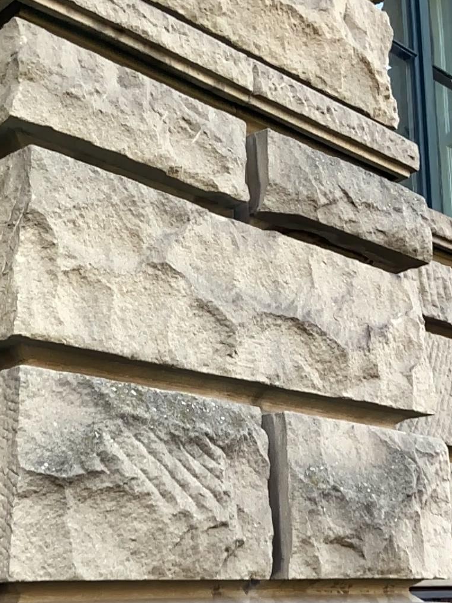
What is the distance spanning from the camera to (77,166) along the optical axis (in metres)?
2.20

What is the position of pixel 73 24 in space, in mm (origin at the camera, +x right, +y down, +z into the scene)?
(-373, -672, 2376)

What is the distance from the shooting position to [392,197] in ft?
10.1

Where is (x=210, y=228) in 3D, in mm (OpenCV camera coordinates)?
(-40, -187, 2473)

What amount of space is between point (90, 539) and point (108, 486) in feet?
0.39

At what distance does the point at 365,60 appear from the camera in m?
3.25

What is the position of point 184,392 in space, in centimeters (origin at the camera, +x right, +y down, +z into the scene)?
(-10, 23, 232)

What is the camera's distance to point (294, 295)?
2634 mm

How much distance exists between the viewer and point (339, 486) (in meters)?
2.48

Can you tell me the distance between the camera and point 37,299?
2053 millimetres

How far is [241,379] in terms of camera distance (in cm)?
243

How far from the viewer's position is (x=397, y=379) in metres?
2.83

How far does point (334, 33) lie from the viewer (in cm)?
317
